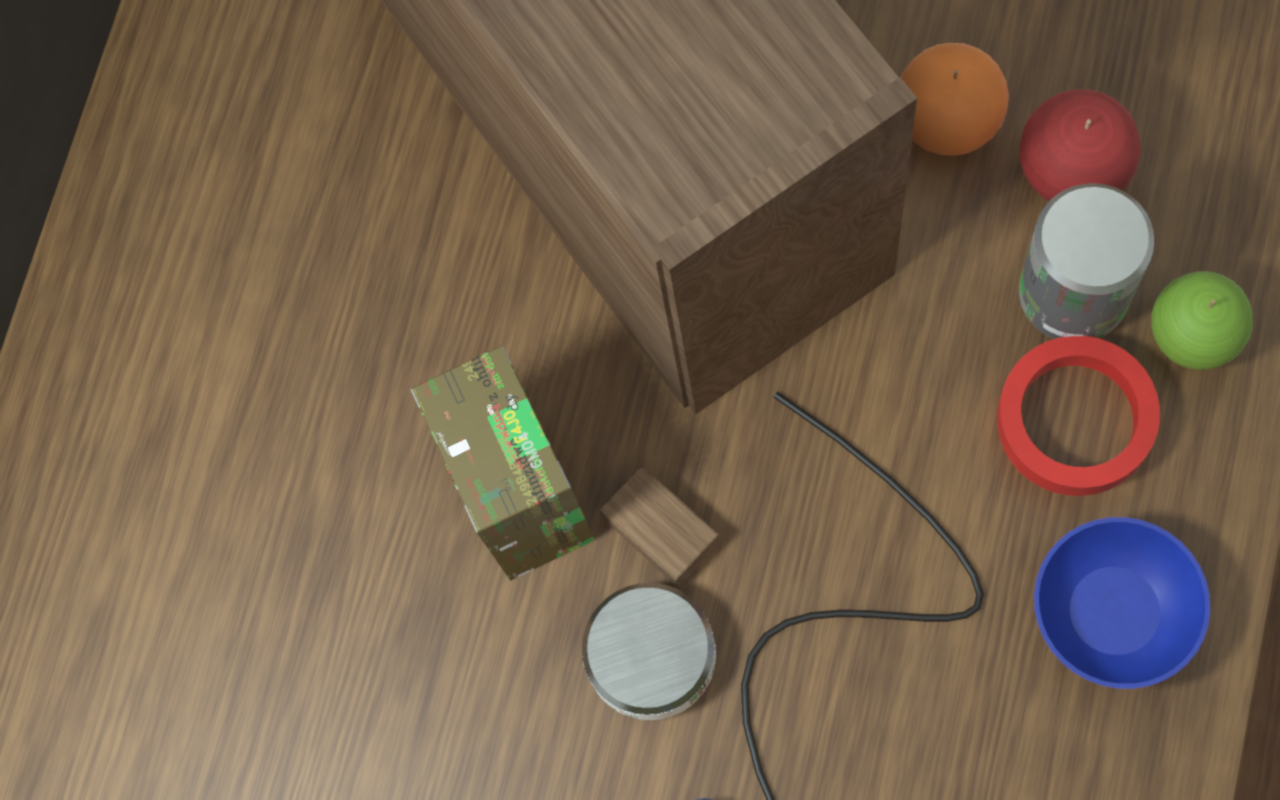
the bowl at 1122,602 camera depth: 1.37 metres.
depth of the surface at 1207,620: 1.33 metres.
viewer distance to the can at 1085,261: 1.32 metres.
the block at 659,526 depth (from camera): 1.38 metres.
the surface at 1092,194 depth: 1.33 metres.
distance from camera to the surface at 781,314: 1.35 metres.
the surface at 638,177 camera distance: 1.16 metres.
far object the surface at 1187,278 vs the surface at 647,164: The surface at 1187,278.
